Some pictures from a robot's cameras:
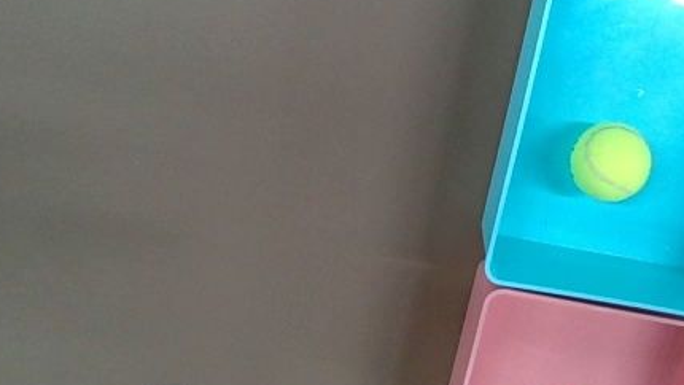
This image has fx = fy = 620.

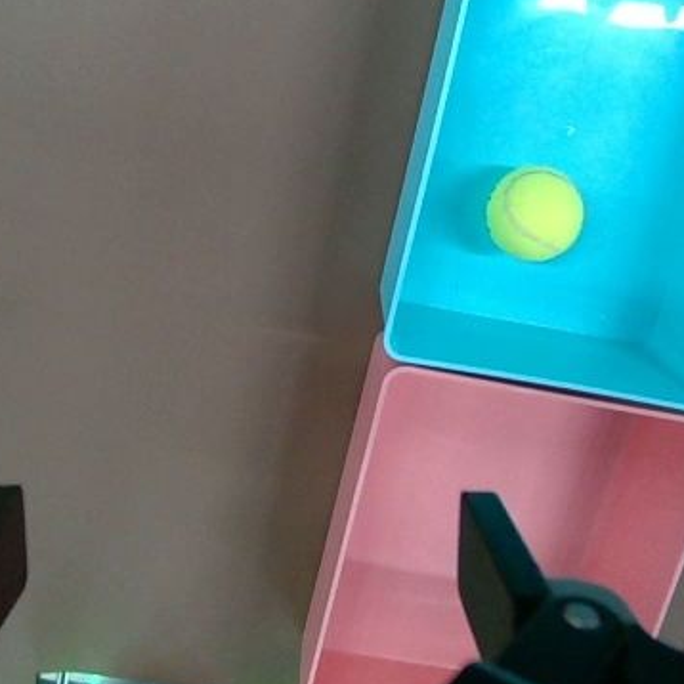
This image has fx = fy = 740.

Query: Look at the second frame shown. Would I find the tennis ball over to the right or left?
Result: Right
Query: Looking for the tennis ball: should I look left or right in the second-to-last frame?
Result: Right
